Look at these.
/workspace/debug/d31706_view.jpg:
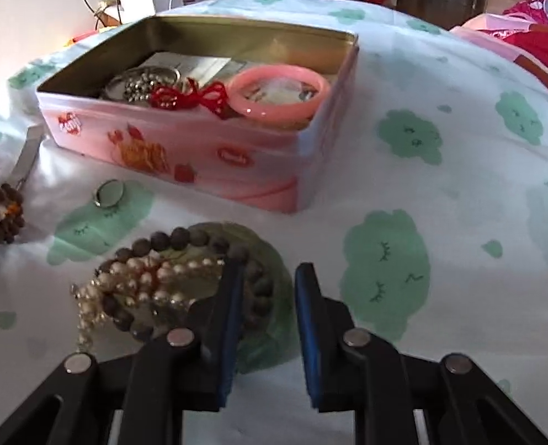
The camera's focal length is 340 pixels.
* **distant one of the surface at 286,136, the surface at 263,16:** the surface at 263,16
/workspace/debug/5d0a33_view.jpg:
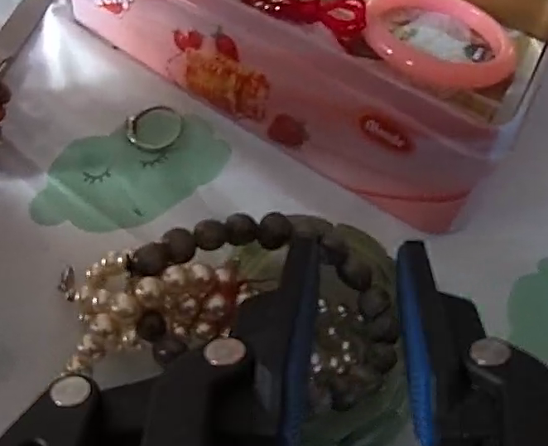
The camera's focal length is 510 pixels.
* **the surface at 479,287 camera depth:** 150 mm
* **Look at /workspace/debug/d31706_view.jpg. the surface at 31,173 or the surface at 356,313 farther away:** the surface at 31,173
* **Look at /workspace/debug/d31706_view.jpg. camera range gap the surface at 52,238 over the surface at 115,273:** 44 mm
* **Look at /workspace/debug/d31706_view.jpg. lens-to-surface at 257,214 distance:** 171 mm
